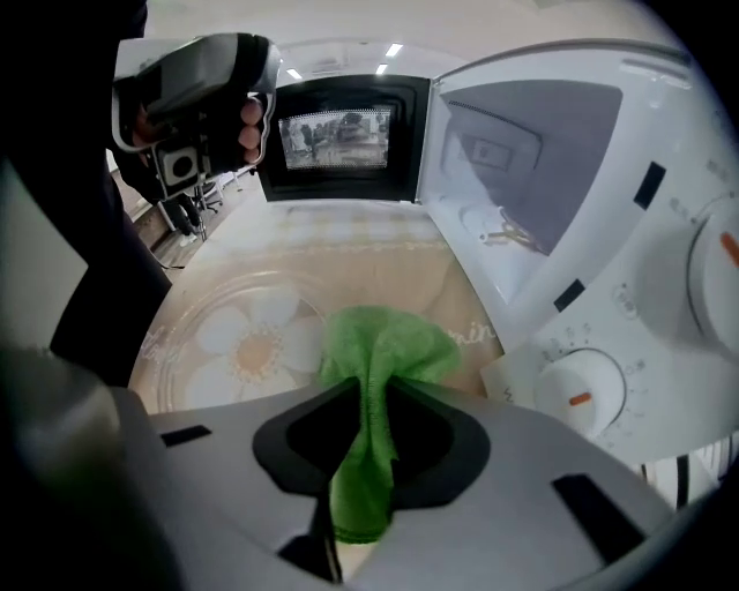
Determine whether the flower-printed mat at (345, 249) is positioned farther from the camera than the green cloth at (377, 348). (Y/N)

Y

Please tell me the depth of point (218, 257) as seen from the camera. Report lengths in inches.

Around 9.8 inches

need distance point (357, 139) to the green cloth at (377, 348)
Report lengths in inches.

Around 14.2 inches

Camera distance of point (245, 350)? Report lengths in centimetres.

Around 15.1 centimetres

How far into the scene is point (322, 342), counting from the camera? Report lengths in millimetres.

Around 162 millimetres

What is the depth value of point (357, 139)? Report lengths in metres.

Around 0.265 metres

